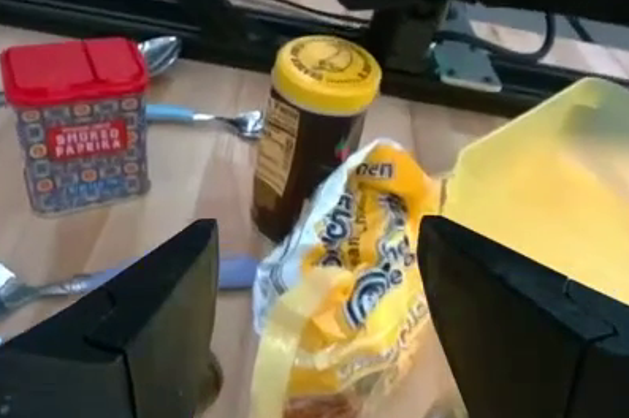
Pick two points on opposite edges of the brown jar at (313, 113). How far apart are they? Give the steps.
Physical size ≈ 11.4 cm
Edge pixels: (271, 241), (339, 38)
Size in the image = √((339 − 271)² + (241 − 38)²) = 214 px
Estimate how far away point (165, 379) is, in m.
0.072
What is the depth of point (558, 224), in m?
0.336
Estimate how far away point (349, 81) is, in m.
0.225
